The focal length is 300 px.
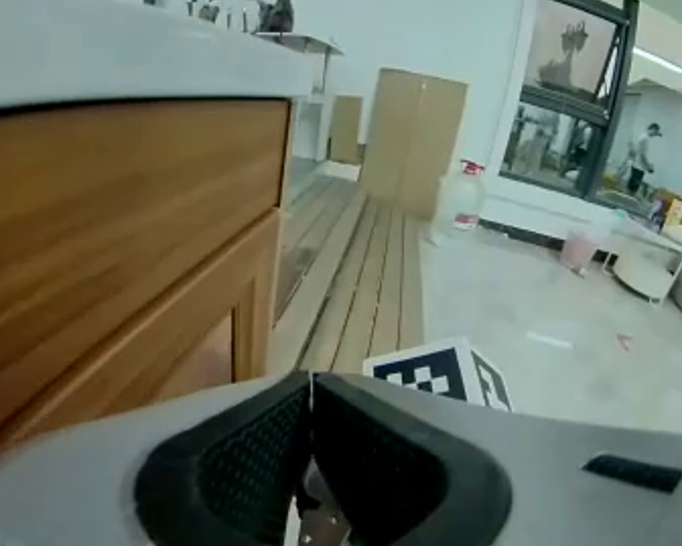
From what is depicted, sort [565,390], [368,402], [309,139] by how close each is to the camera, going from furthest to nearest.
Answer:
1. [309,139]
2. [565,390]
3. [368,402]

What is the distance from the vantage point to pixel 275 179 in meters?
0.190

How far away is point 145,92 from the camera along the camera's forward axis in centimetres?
6.4

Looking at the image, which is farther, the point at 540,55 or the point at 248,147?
the point at 540,55

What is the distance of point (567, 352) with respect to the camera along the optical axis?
1216mm

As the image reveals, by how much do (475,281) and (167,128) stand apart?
167.3 centimetres

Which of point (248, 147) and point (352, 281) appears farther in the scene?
point (352, 281)

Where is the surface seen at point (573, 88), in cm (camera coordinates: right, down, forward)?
(185.7, -134.0, 182.9)

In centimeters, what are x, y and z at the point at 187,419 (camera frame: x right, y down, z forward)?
(-4.2, 4.3, 7.8)

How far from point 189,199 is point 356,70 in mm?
2240

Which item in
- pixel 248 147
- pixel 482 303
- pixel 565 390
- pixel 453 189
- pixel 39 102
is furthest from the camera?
pixel 453 189

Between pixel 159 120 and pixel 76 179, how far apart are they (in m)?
0.034

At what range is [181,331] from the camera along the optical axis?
0.131m

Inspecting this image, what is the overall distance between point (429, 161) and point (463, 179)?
47.6cm

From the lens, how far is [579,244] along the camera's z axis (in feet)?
6.148

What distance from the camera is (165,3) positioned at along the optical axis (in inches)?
78.35

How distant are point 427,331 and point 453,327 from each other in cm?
13.6

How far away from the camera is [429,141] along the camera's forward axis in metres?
1.990

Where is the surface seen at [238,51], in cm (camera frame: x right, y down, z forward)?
(-3.9, -8.5, 9.5)

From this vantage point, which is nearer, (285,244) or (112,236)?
(112,236)

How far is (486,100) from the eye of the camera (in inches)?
71.78

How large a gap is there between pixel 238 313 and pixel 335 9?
2362 millimetres

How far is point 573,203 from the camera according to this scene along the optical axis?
83.90 inches
